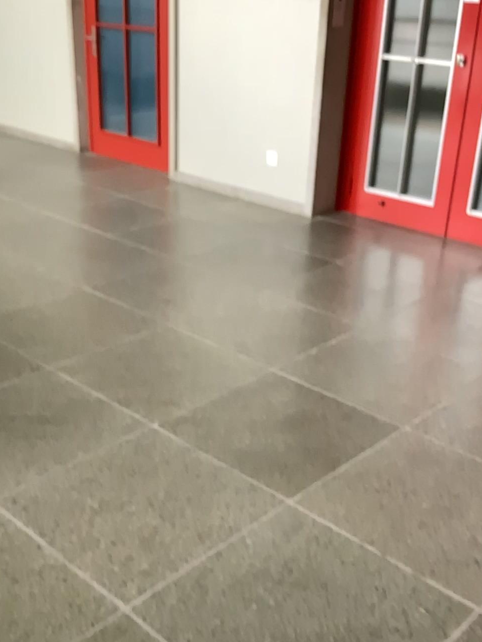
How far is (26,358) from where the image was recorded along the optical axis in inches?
136

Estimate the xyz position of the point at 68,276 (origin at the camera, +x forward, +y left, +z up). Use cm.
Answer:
(441, 95, 24)

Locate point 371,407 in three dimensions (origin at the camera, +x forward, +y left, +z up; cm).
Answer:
(321, -52, -34)

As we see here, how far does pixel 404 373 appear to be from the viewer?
11.5 ft

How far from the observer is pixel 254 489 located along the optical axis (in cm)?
267

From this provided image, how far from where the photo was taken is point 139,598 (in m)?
2.18

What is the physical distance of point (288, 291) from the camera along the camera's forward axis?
14.3ft

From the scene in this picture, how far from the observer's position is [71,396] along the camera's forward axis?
318cm

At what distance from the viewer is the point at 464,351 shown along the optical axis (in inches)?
147

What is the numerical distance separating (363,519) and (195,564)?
57 centimetres

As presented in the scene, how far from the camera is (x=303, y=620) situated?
2.13m

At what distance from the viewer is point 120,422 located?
3.02 metres

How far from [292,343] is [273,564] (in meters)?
1.52

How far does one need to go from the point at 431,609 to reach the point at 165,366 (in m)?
1.64

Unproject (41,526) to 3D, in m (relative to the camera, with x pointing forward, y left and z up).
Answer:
(2.45, 0.61, -0.63)
